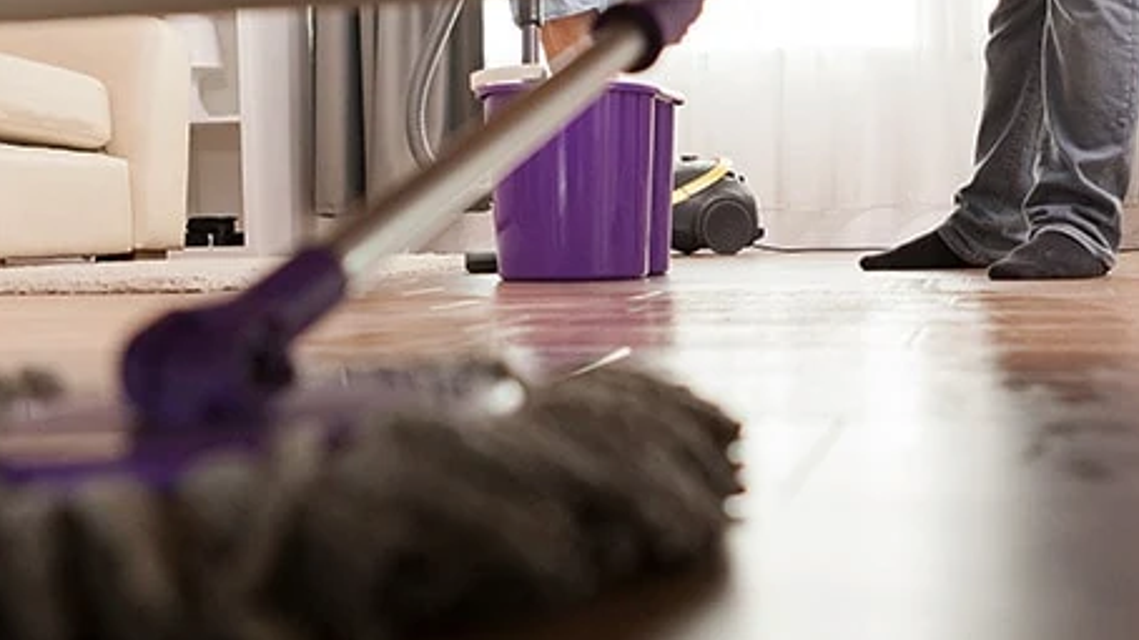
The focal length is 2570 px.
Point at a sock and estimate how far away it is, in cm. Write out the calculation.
Location: (1049, 259)
Opposite edges: (989, 269), (1100, 257)
Size in the image = sqrt((1100 - 989)^2 + (269 - 257)^2) = 112 px
Actual size: about 15.3 cm
Distance = focal length * actual size / size in the image = 2570 * 15.3 / 112 = 351.1 cm
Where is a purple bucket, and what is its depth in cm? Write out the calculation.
Location: (578, 189)
Opposite edges: (573, 279), (608, 86)
Size in the image = sqrt((608 - 573)^2 + (279 - 86)^2) = 196 px
Actual size: about 28.9 cm
Distance = focal length * actual size / size in the image = 2570 * 28.9 / 196 = 378.9 cm
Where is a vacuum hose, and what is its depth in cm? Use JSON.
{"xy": [445, 26], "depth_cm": 365.6}
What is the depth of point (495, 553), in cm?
166.9
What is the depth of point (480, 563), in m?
1.67
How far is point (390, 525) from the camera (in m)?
1.65
